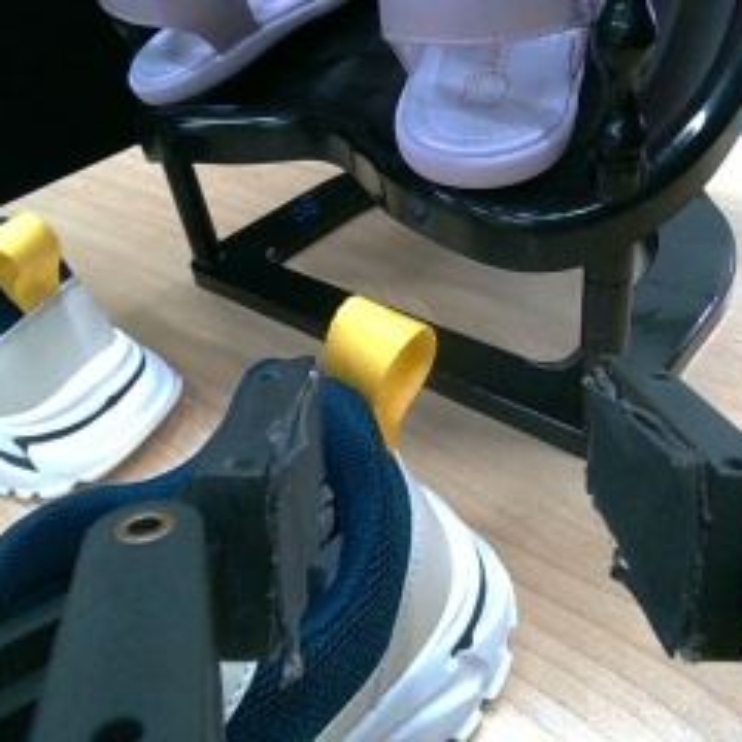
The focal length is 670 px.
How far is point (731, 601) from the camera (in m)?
0.074
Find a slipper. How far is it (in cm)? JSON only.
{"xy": [477, 35], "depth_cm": 16.4}
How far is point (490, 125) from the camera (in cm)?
19.2
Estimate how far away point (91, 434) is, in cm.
27.5
